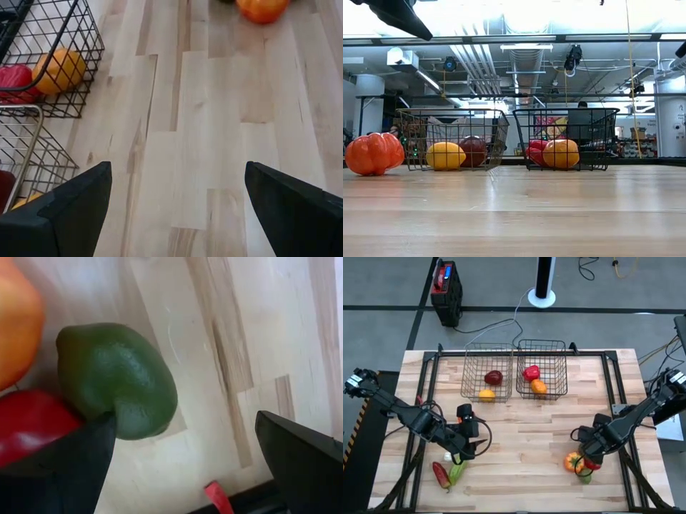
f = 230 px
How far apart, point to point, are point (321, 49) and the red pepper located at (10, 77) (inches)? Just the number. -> 19.1
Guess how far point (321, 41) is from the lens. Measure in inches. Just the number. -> 14.4
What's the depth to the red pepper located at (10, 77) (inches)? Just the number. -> 14.1
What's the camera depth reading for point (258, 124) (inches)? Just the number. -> 12.5
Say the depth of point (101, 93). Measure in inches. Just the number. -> 15.5
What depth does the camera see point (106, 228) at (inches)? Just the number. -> 11.3
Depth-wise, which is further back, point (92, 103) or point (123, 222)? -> point (92, 103)
